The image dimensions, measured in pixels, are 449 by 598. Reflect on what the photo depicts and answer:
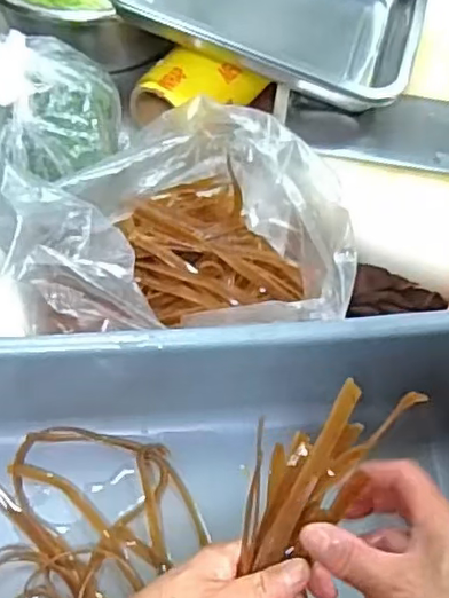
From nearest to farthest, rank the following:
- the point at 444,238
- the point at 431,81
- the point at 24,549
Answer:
the point at 24,549 → the point at 444,238 → the point at 431,81

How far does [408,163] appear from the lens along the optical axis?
2.231ft

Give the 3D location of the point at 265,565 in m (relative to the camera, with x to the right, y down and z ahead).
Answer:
(0.023, 0.149, 0.386)

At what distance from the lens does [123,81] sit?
2.680ft

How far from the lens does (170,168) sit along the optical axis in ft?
2.036

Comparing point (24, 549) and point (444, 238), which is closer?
point (24, 549)

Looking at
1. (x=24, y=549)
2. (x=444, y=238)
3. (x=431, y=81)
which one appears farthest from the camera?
(x=431, y=81)

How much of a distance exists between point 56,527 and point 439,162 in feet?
1.587

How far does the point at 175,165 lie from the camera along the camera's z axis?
620mm

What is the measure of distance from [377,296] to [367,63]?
24.0 centimetres

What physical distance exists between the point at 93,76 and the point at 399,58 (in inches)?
11.37

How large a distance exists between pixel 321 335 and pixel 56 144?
0.939 ft

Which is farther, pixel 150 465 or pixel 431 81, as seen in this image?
pixel 431 81

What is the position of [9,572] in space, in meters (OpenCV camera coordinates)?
(-0.175, 0.223, 0.562)

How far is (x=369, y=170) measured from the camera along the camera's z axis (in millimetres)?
668

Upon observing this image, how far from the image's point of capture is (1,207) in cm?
56.1

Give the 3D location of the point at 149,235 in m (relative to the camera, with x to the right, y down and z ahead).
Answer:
(-0.070, -0.057, 0.663)

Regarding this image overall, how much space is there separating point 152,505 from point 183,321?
16.1 centimetres

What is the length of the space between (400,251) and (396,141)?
110 mm

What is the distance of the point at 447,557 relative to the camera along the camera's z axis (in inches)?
13.46

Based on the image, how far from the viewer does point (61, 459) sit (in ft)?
2.037

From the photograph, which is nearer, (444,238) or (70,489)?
(70,489)

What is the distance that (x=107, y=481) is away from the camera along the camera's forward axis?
2.042 feet
